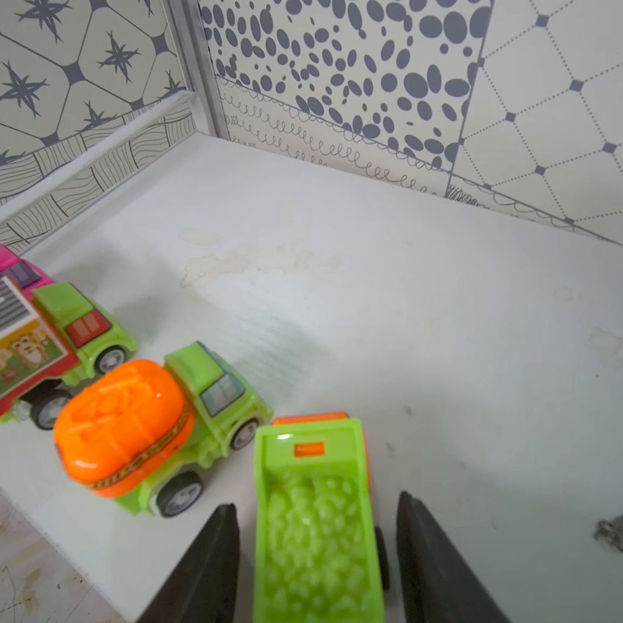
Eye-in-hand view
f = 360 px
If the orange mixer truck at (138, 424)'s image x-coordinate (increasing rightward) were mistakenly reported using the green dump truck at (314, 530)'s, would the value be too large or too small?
too large
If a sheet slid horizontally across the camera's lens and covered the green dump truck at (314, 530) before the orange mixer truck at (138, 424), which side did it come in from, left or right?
right
